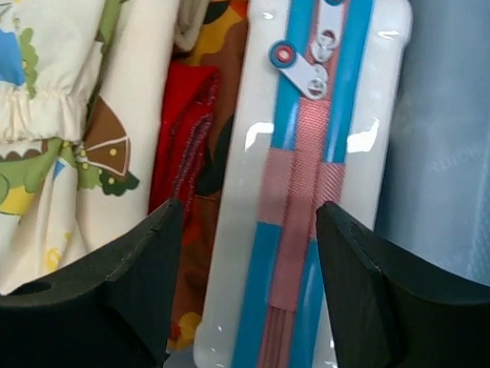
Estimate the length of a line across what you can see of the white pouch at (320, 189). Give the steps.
Physical span ≈ 7.2 cm
Endpoints: (225, 174), (377, 199)
Span in the image = √((377 − 225)² + (199 − 174)²) = 154 px
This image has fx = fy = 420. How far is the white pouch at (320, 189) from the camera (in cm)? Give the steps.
Depth = focal length × physical span ÷ span in the image = 420 × 7.2 ÷ 154 = 19.6 cm
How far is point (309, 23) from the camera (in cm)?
19.0
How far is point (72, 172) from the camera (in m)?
0.225
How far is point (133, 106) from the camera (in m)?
0.239
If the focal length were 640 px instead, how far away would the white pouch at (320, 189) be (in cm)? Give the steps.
Depth = focal length × physical span ÷ span in the image = 640 × 7.2 ÷ 154 = 29.9 cm
